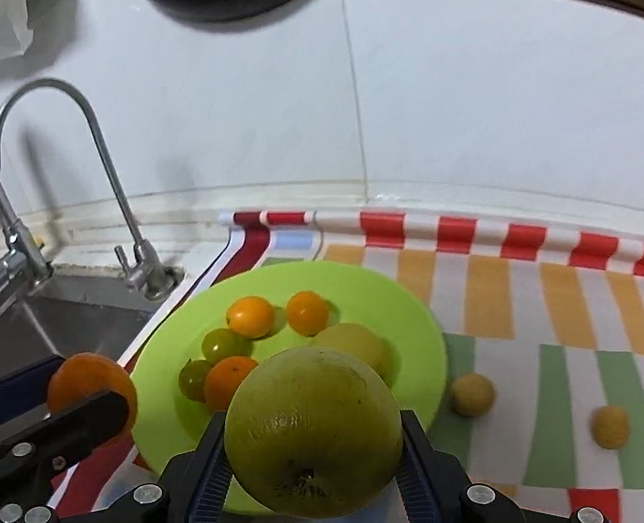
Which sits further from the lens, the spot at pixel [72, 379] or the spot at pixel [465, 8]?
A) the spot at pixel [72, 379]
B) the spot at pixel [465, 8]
B
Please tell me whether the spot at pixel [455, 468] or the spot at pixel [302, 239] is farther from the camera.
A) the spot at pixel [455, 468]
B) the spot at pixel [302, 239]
B
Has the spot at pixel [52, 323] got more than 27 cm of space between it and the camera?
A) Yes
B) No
A
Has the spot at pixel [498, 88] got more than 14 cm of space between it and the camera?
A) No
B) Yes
B
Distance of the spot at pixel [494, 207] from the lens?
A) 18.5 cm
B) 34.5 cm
B
